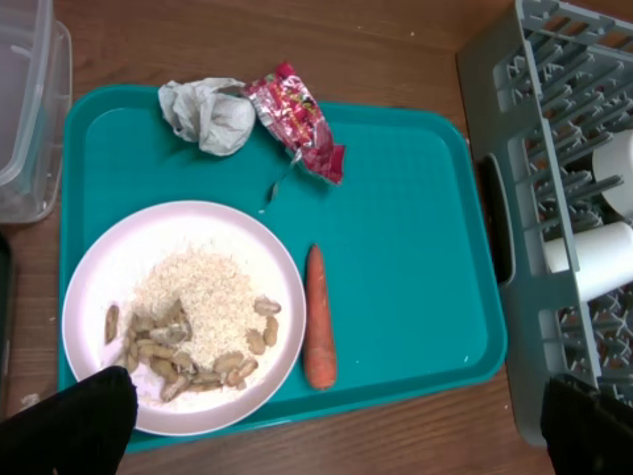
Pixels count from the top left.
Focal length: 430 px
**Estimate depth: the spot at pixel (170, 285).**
35.9 cm

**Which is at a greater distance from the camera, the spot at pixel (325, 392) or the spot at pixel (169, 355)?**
The spot at pixel (325, 392)

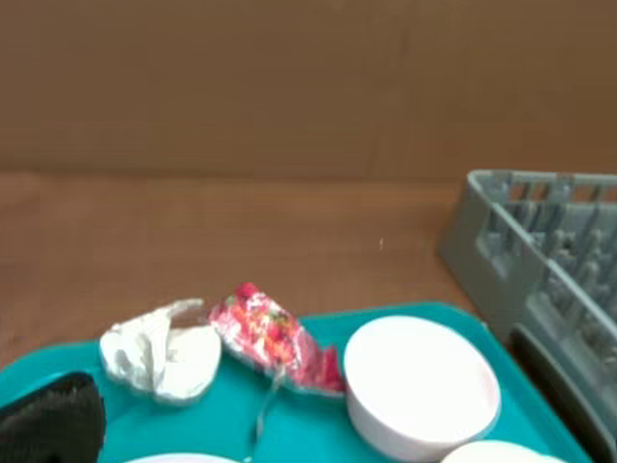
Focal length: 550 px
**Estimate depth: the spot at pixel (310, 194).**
70.5 cm

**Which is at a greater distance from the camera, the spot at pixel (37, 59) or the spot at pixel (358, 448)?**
The spot at pixel (37, 59)

